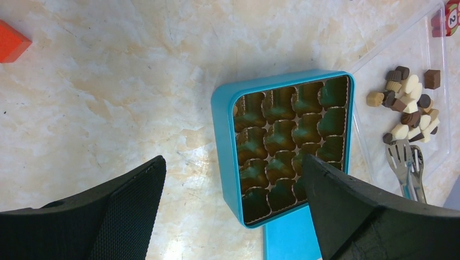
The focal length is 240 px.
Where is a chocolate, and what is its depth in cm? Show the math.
Position in the image: (432, 75)
Endpoints: (432, 70), (432, 89)
Size in the image = 89 - 70 = 19 px
Physical size: about 3.6 cm
Depth = focal length * physical size / size in the image = 240 * 3.6 / 19 = 45.5 cm
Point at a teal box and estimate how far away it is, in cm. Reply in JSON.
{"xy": [299, 111], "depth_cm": 30.8}
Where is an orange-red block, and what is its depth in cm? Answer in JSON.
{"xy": [14, 43], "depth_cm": 18.8}
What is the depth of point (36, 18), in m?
0.206
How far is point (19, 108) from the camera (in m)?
0.219
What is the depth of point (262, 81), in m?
0.286
